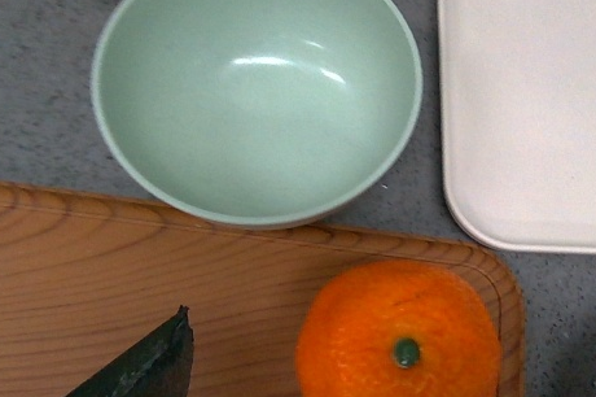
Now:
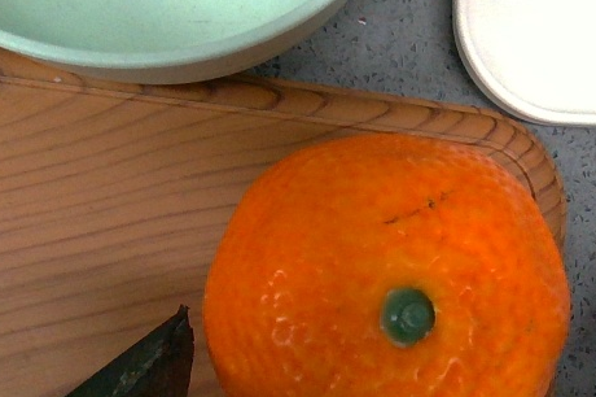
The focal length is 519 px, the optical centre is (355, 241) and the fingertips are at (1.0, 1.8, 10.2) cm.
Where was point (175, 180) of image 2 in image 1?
[267, 286]
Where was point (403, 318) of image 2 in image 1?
[403, 353]
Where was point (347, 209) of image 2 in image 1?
[375, 298]
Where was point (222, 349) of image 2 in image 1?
[308, 373]
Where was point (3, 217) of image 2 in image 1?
[162, 308]
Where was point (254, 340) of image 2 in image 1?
[327, 365]
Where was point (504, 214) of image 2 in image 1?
[456, 301]
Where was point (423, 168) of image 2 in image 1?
[413, 277]
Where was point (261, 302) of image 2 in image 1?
[331, 345]
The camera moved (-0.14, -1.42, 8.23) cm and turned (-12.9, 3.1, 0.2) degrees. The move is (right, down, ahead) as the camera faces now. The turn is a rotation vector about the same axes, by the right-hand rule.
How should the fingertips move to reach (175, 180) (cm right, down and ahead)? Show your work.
Match in image 1: (267, 286)
Lens distortion: small
Without the rotation = (267, 286) rotated by (12.9, -3.1, -0.2) degrees = (237, 169)
Disparity in x = 237 - 175 = 62 px
Pixels from centre = 237 - 355 = -118 px
Depth = (focal length * move right - pixels from centre * move ahead) / disparity = (519 * (-0.14) - (-118) * 8.23) / 62 = (-72.66 - (-971.14)) / 62 = 898.48 / 62 = 14.5 cm
Right of the camera = (x - centre x) * depth / focal length = (175 - 355) * 14.5 / 519 = -5.0 cm
Down from the camera = (y - centre y) * depth / focal length = (180 - 241) * 14.5 / 519 = -1.7 cm
Offset = (right, down, depth) - fingertips = (-5.0, -1.7, 14.5) - (1.0, 1.8, 10.2) = (-6.0, -3.5, 4.3) cm
Between the fingers? no
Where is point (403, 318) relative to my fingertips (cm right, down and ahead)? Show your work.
Match in image 1: (403, 353)
Lens distortion: small
Without the rotation = (403, 353) rotated by (12.9, -3.1, -0.2) degrees = (374, 234)
Disparity in y = 234 - 318 = -84 px
Pixels from centre = 234 - 241 = -7 px
Depth = (focal length * move down - pixels from centre * move ahead) / disparity = (519 * (-1.42) - (-7) * 8.23) / (-84) = (-736.98 - (-57.61)) / (-84) = -679.37 / (-84) = 8.1 cm
Right of the camera = (x - centre x) * depth / focal length = (403 - 355) * 8.1 / 519 = 0.7 cm
Down from the camera = (y - centre y) * depth / focal length = (318 - 241) * 8.1 / 519 = 1.2 cm
Offset = (right, down, depth) - fingertips = (0.7, 1.2, 8.1) - (1.0, 1.8, 10.2) = (-0.3, -0.6, -2.1) cm
Between the fingers? maybe
